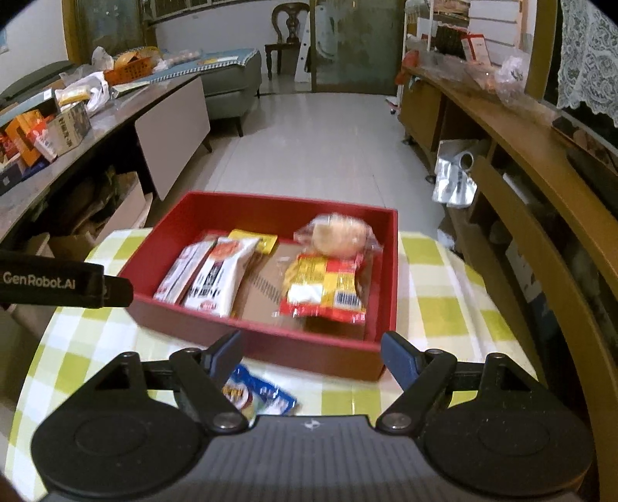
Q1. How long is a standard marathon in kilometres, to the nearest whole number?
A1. 42 kilometres

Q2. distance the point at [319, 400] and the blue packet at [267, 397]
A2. 4.8 centimeters.

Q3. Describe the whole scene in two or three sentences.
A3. A dark gripper reaches over a table covered with a checked cloth, where a red box holds several packaged items. Cluttered wooden furniture stands on the right and a long counter piled with goods is on the left. Behind them, a pale tiled floor leads to a chair near the back of the room.

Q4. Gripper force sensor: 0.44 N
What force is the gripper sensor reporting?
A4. 0.44 N

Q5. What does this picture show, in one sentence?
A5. It shows a robot gripper's view of an open box of packaged goods on a table in a cluttered room.

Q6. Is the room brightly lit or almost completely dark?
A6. Brightly lit

